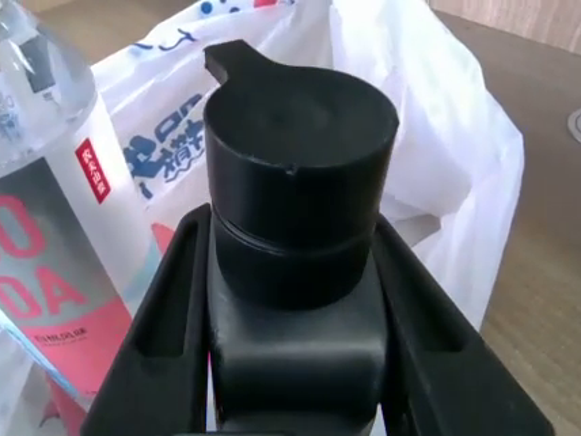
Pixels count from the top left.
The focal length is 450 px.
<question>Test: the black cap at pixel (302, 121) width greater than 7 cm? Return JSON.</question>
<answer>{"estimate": false}</answer>
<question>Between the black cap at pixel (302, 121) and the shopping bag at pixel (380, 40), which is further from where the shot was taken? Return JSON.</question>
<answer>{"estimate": "shopping bag"}</answer>
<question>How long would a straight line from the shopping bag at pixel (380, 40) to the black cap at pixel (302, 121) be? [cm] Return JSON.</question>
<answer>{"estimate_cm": 17.4}</answer>
